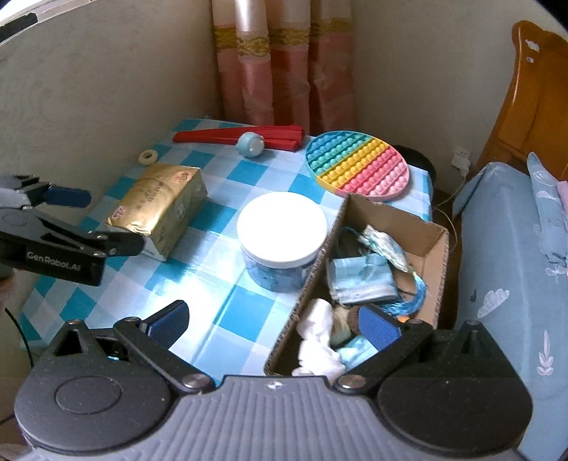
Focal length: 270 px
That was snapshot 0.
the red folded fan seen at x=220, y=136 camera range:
48.6 cm
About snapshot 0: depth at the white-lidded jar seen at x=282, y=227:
27.6 cm
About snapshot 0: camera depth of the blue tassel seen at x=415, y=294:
28.5 cm
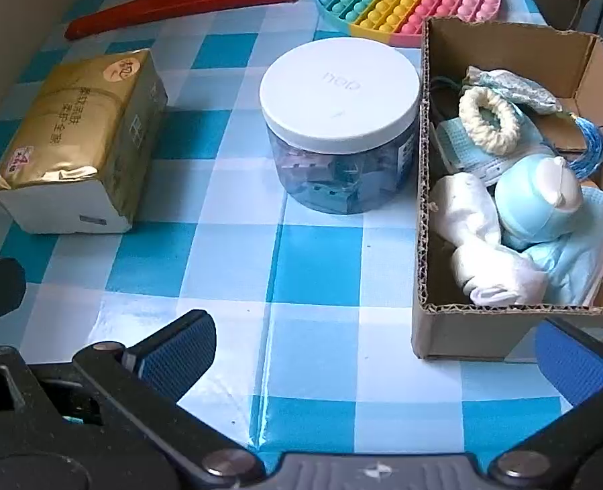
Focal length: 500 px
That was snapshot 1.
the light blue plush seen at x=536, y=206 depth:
22.2 cm
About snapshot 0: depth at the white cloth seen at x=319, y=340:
22.3 cm
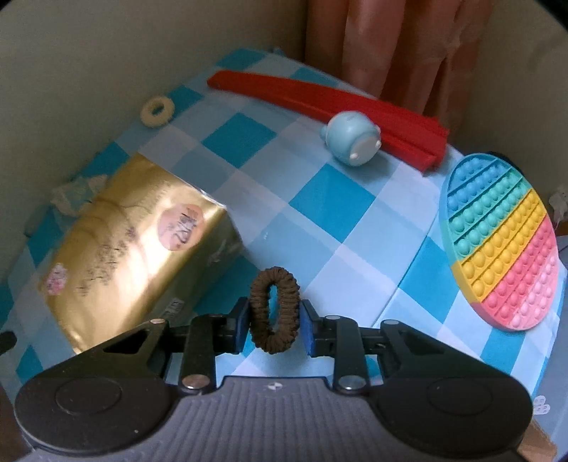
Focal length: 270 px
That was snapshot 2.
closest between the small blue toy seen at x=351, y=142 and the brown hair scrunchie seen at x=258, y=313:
The brown hair scrunchie
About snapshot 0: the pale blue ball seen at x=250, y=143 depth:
42.9 cm
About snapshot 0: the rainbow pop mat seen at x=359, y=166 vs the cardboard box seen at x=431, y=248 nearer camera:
The cardboard box
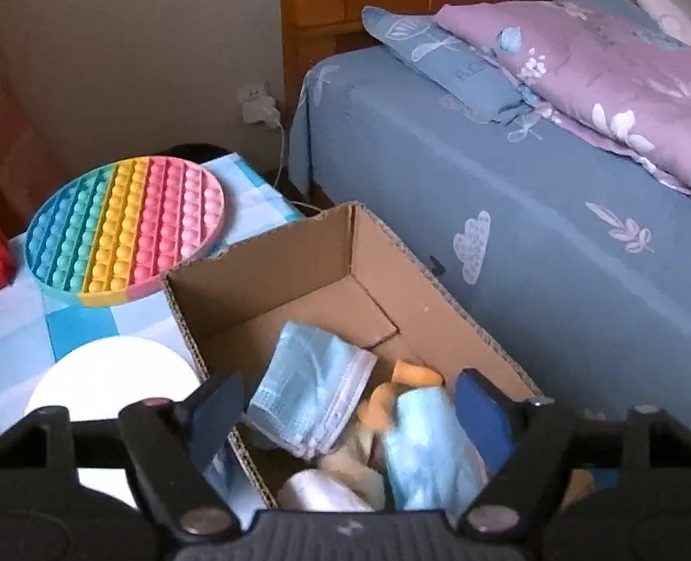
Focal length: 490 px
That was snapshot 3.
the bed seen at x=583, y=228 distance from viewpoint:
58.3 cm
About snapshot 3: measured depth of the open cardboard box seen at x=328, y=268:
33.5 cm
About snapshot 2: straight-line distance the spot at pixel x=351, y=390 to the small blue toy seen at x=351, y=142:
18.0 cm
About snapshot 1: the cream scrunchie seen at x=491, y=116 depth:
29.3 cm
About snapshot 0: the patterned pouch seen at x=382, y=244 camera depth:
29.0 cm
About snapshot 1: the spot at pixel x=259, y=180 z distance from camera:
34.1 cm
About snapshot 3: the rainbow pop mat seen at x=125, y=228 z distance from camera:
38.9 cm
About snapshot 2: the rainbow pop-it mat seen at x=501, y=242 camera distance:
18.3 cm
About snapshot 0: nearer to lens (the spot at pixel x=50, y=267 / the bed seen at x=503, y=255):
The spot at pixel x=50, y=267
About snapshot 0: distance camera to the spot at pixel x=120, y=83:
35.2 cm
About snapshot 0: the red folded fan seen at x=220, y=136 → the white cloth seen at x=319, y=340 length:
42.3 cm
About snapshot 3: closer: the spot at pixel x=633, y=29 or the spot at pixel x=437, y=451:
The spot at pixel x=437, y=451
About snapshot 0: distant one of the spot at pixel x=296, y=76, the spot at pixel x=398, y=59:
The spot at pixel x=398, y=59
